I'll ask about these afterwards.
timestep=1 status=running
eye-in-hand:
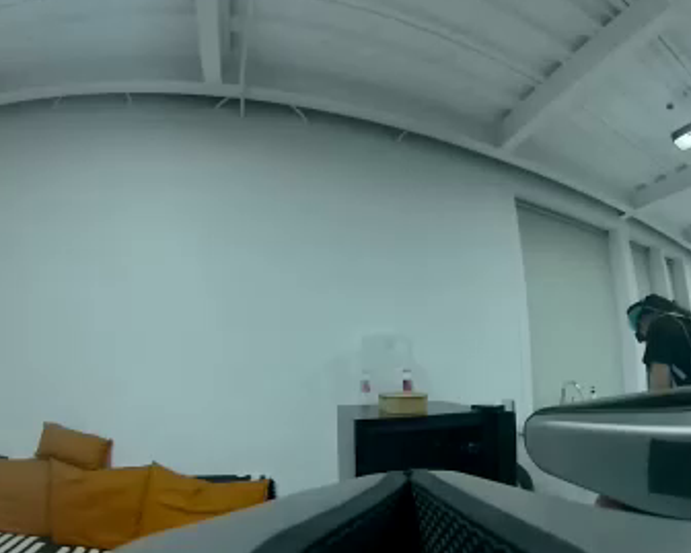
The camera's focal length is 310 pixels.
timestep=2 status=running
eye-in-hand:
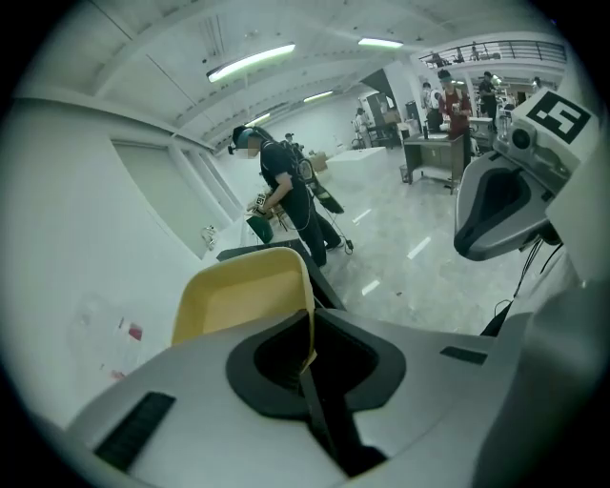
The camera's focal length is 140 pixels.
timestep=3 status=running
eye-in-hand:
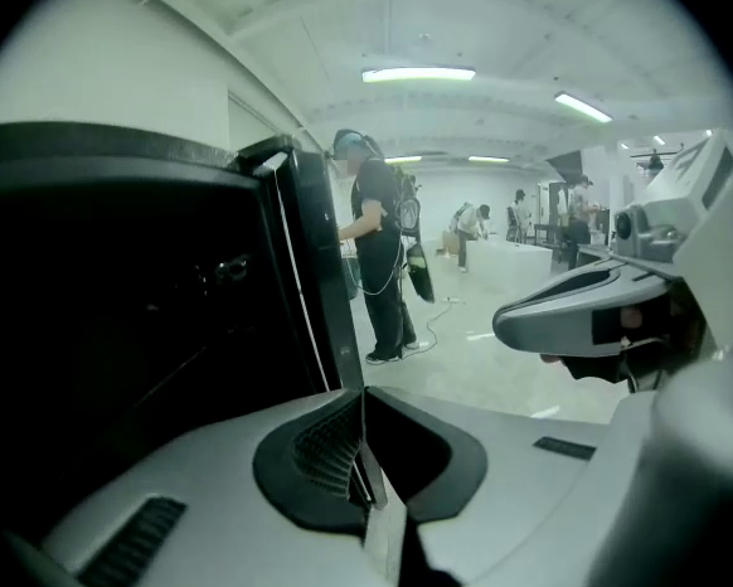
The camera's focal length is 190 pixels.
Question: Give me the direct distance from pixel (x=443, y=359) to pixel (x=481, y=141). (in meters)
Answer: 4.81 m.

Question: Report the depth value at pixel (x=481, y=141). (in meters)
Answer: 3.28 m.

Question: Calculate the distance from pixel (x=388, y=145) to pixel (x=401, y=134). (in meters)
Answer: 0.50 m.

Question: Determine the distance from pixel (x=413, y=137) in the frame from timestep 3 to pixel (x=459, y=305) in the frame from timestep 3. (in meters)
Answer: 3.68 m.

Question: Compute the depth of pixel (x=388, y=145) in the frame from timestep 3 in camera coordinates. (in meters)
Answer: 3.65 m.

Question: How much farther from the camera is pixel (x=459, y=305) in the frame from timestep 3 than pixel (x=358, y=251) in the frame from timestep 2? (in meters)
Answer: 0.57 m.

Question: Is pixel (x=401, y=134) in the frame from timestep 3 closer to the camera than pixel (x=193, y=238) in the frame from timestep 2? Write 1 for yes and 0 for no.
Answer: 0

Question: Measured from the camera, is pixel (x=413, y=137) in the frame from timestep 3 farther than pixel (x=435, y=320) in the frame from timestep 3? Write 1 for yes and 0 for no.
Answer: 1

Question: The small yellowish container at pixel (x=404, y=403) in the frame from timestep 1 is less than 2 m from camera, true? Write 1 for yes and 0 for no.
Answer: 1

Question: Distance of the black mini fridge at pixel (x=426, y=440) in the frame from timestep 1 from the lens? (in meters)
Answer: 0.66 m.

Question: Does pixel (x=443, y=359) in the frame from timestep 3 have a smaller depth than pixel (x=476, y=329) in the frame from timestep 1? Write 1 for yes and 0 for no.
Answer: 1

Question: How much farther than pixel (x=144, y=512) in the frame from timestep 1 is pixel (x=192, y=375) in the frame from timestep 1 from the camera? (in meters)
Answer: 0.40 m.

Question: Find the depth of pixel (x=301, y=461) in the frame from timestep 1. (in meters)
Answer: 1.34 m.

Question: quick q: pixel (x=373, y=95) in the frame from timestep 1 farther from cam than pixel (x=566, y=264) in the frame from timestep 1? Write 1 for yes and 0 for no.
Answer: 0

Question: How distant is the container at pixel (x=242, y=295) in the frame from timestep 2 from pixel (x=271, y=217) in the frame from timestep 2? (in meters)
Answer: 3.25 m.

